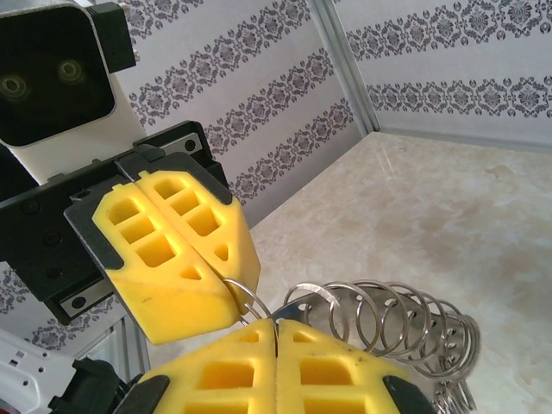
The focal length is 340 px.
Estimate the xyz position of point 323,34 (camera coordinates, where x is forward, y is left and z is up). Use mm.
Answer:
(784, -109, 411)

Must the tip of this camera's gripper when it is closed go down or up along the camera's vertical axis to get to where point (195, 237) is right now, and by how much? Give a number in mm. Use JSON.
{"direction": "up", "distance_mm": 26}

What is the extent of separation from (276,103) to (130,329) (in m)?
0.595

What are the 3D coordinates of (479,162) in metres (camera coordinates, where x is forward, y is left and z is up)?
(0.582, -0.351, 0.083)

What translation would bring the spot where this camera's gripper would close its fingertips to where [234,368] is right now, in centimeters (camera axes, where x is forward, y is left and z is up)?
(-2.2, 1.0, 0.2)

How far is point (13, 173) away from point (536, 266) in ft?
1.690

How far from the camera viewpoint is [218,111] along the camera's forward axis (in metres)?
0.739

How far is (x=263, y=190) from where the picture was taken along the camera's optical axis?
840 mm

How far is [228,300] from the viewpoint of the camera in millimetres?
102

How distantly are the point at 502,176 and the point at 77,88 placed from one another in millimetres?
594

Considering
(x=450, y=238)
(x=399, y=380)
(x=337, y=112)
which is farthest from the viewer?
(x=337, y=112)

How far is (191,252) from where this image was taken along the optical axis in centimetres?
10.9

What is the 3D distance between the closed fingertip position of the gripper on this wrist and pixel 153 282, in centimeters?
4.0

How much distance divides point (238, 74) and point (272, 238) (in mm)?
362

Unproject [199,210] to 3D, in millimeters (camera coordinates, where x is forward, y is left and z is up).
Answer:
(120, 27, 0)

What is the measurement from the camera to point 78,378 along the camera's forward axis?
1.389ft

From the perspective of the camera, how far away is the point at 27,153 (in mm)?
124

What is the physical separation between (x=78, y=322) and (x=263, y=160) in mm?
546

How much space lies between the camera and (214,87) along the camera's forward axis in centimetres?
72.0

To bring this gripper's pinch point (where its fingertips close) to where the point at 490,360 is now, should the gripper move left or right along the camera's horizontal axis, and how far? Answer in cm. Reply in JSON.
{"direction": "right", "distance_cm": 22.1}

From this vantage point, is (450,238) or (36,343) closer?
(450,238)

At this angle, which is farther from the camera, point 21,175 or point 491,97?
point 491,97

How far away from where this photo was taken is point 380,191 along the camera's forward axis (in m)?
0.659

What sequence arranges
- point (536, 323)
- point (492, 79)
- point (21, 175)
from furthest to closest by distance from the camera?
point (492, 79)
point (536, 323)
point (21, 175)

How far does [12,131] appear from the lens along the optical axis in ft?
0.375

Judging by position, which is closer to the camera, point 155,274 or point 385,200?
point 155,274
